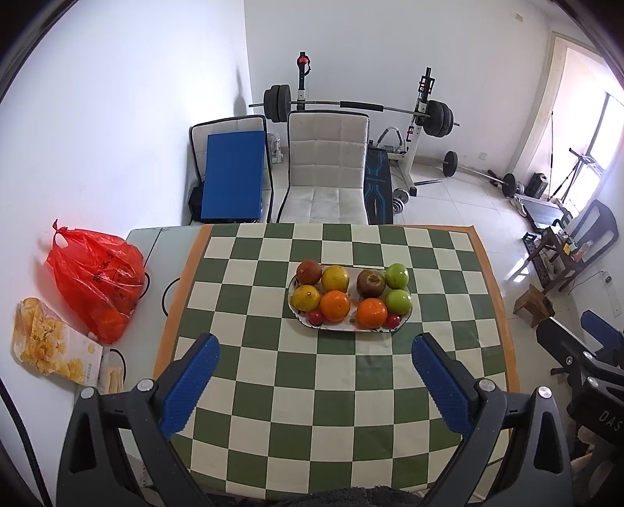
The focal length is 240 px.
The physical width of the small fruit at x=334, y=307 comes out to 5.9 cm.
Taking depth into account, the plate at x=347, y=324 and the small fruit at x=334, y=307 are 5.5 cm apart.
